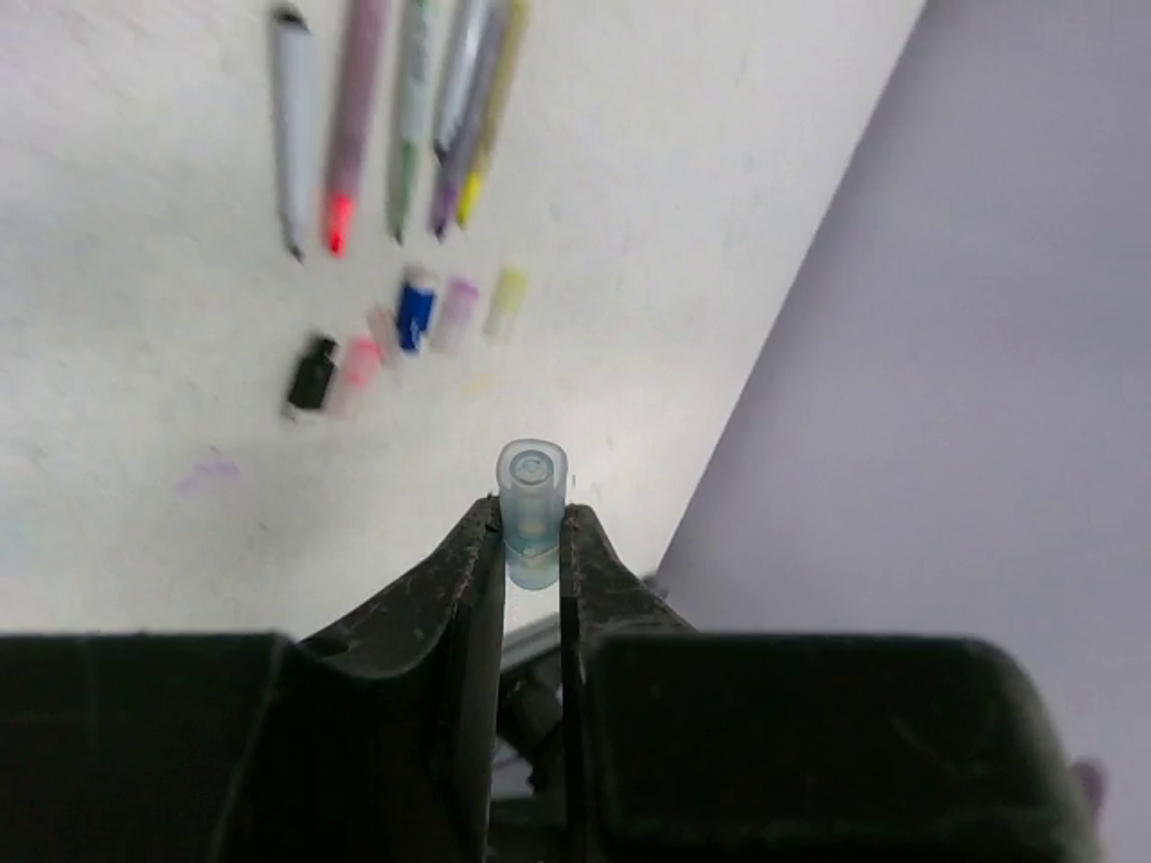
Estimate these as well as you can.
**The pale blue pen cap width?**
1.1 centimetres

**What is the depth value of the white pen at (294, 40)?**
24.2 centimetres

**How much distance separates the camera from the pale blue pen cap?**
12.8 centimetres

